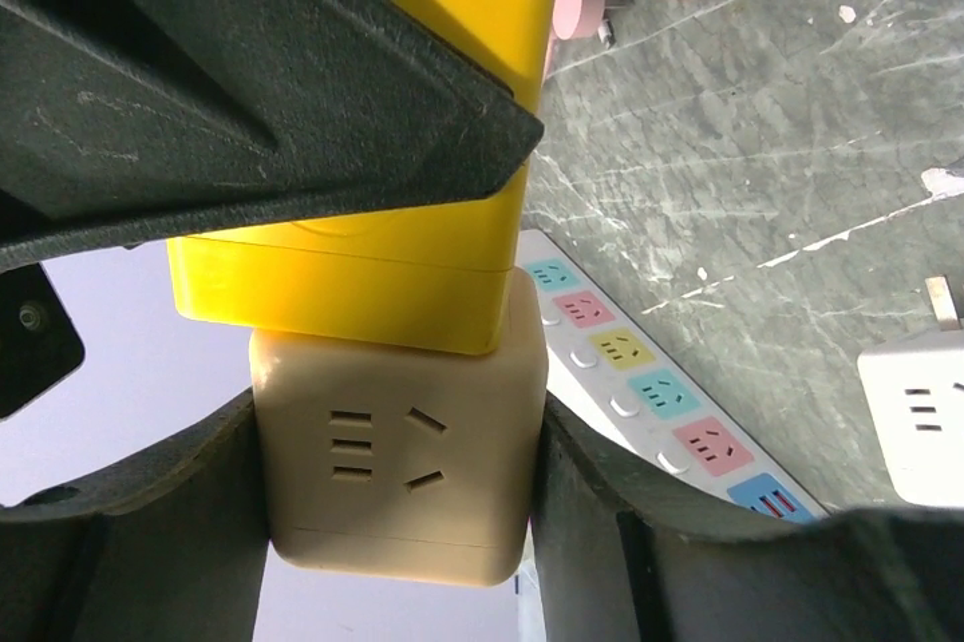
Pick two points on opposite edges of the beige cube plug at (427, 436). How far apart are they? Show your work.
Actual span ≈ 5.5 cm
Endpoints: (263, 456), (539, 423)
Span in the image = sqrt((539 - 263)^2 + (456 - 423)^2) = 278 px
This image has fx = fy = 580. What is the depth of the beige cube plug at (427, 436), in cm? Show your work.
Depth = focal length * actual span / span in the image = 580 * 5.5 / 278 = 11.5 cm
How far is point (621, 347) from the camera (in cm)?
38.1
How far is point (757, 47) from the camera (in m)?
0.277
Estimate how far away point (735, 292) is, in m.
0.322
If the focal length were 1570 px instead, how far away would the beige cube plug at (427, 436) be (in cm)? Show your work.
Depth = focal length * actual span / span in the image = 1570 * 5.5 / 278 = 31.1 cm
